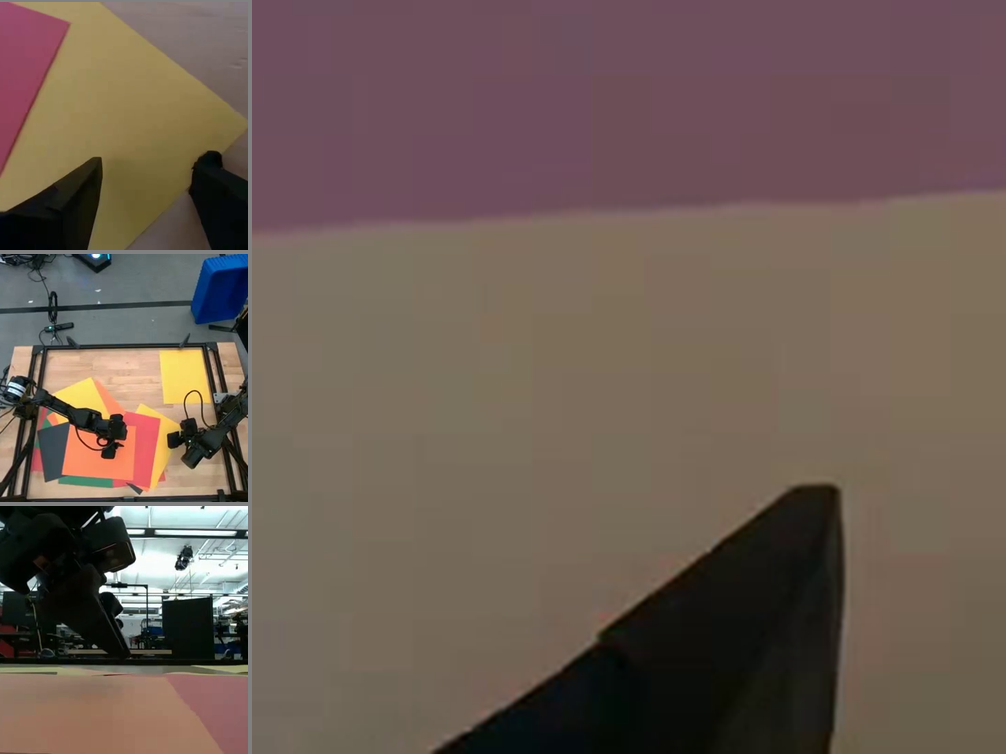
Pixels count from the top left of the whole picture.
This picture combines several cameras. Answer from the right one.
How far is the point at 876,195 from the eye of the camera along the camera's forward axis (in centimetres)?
14.8

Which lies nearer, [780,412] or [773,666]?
[773,666]

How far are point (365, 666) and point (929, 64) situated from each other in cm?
9.8

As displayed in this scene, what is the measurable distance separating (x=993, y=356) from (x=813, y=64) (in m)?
0.045

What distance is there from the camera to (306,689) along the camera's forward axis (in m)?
0.140

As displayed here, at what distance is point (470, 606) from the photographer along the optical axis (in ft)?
0.459

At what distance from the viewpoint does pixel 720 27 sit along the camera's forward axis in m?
0.157

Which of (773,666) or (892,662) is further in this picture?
(892,662)

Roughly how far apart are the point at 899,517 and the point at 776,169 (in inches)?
1.81

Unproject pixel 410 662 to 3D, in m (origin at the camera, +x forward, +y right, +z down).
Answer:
(0.139, -0.022, 0.031)

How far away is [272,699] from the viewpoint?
14.0 cm

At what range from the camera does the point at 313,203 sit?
0.156m

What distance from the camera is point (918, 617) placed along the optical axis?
13.4cm

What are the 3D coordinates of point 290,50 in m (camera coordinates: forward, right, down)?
(0.162, -0.041, -0.041)

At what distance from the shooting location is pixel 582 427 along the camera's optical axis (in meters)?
0.144

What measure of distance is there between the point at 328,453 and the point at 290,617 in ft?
0.060
